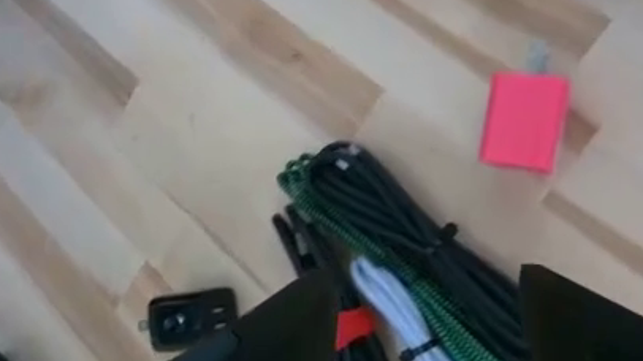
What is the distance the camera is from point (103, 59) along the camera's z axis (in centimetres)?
38.7

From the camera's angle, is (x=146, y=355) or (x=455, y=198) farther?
(x=146, y=355)

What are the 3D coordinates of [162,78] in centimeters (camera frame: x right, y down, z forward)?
(-10.4, -6.7, 35.8)

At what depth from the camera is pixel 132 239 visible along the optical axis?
35.8 cm

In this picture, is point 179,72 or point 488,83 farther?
point 179,72

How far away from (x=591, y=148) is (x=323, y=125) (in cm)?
14.3

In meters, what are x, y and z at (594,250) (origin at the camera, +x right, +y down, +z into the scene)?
(0.126, 0.032, 0.222)

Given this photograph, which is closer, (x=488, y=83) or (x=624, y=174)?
(x=624, y=174)

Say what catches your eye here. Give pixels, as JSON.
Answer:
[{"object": "bundled cables", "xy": [406, 304]}]

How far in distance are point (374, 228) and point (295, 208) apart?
48mm

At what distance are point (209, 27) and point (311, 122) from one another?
0.331 feet

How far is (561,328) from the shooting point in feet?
0.264

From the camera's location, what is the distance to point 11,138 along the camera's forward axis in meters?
0.428

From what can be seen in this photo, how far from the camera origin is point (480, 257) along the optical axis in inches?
9.27

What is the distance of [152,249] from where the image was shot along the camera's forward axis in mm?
348

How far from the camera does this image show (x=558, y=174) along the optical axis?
0.763 ft

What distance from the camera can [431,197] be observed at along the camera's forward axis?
0.858 feet

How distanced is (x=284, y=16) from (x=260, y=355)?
0.277 m
